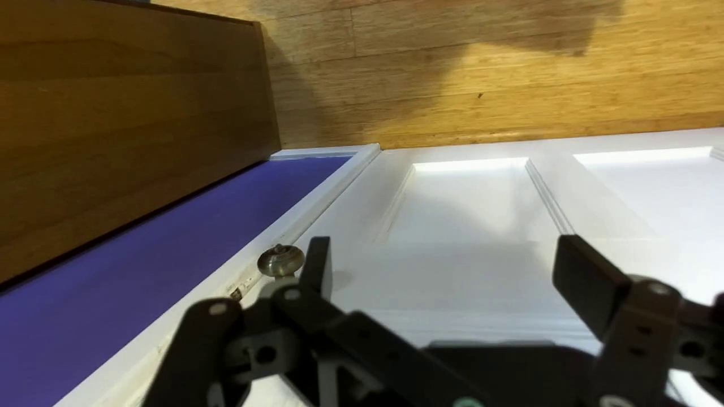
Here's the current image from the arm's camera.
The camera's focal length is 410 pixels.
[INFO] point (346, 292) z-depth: 49.1 centimetres
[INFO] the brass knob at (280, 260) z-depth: 46.7 centimetres
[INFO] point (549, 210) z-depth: 68.7 centimetres
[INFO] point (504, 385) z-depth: 8.4 centimetres
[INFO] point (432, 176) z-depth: 101.7 centimetres
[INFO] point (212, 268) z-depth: 59.1 centimetres
